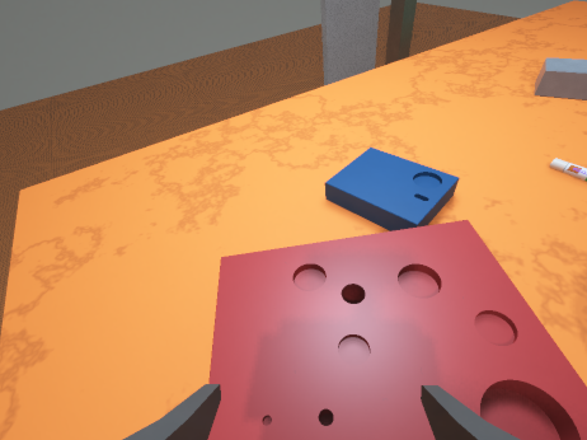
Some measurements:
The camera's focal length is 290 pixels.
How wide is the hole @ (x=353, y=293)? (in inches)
0.6 inches.
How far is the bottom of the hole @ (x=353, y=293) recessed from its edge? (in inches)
0.8 inches.
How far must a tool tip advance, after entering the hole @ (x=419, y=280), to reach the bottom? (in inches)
0.3 inches.
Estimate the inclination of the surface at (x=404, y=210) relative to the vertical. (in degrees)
88 degrees.
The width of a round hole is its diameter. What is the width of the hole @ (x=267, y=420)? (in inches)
0.2 inches.
